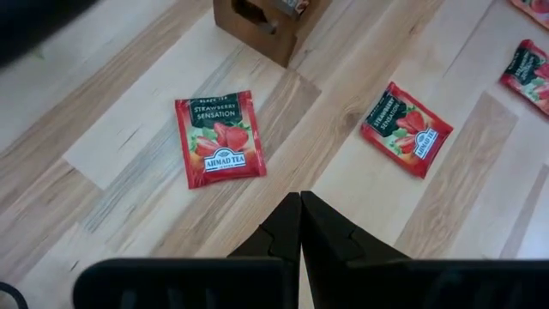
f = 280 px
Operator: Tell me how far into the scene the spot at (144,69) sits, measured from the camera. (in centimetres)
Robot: 23.7 cm
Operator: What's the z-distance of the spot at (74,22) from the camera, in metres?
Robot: 0.236 m
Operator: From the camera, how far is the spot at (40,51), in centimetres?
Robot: 22.7 cm
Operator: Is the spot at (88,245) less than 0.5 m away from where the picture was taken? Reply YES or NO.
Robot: YES
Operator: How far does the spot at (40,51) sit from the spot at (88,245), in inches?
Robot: 6.4 in
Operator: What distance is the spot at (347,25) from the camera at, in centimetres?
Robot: 27.4 cm
